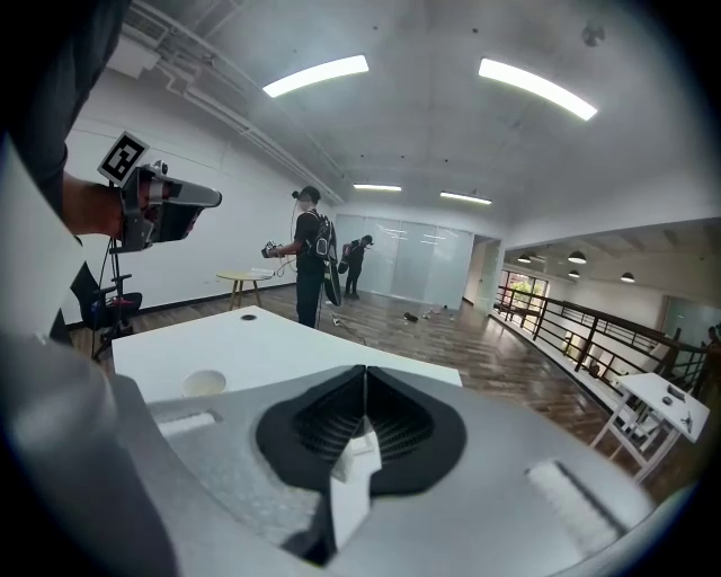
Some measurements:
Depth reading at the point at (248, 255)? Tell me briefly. The camera is 2.70 m from the point at (248, 255).
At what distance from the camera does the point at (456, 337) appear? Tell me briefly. I'd estimate 2.53 m.
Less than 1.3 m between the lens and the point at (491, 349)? no
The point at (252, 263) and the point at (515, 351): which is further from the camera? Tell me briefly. Probably the point at (252, 263).
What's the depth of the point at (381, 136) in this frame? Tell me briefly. Estimated at 2.73 m.
